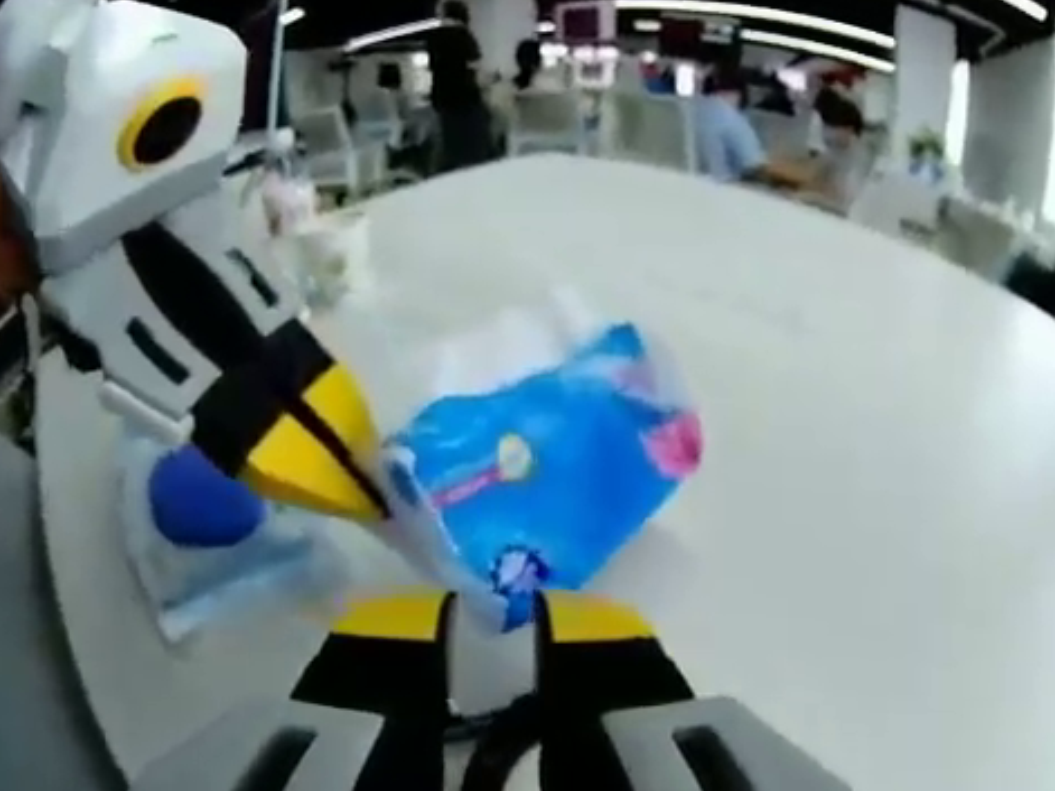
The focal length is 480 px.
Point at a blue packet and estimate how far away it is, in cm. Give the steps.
Location: (525, 480)
Opposite edges: (492, 391), (605, 561)
Apparent size = √((605 - 492)² + (561 - 391)²) = 204 px
Actual size ≈ 6.9 cm
Distance = focal length × actual size / apparent size = 480 × 6.9 / 204 = 16.2 cm
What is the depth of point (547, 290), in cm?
45.3
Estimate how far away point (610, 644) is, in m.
0.078
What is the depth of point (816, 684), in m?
0.142
